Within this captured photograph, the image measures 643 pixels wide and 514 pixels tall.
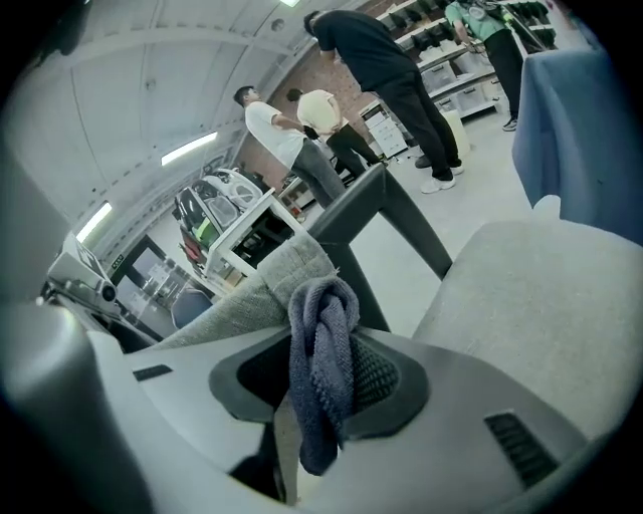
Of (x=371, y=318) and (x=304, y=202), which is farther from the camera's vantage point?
(x=304, y=202)

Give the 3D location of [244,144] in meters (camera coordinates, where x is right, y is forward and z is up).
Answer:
(-2.041, 3.257, 2.873)

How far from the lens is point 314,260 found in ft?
0.394

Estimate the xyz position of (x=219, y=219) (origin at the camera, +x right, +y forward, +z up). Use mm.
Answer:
(-577, 753, 188)

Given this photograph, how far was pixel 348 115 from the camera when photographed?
7.352 ft

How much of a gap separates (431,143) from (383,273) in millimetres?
897

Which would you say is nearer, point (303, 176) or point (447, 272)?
point (447, 272)

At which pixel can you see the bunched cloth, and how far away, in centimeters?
(322, 366), 6.7 centimeters

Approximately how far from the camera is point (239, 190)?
33.33 inches

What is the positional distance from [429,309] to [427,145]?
3.575 feet

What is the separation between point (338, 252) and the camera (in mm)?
134

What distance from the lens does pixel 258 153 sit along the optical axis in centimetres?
336.1

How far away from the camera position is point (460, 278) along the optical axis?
0.173 meters

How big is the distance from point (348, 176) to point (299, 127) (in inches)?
55.38

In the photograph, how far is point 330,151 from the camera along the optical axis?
6.251 ft

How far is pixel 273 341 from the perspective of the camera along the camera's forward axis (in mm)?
70

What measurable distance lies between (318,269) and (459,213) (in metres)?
1.019

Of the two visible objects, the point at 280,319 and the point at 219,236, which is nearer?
the point at 280,319

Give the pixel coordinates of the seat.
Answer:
(543, 292)
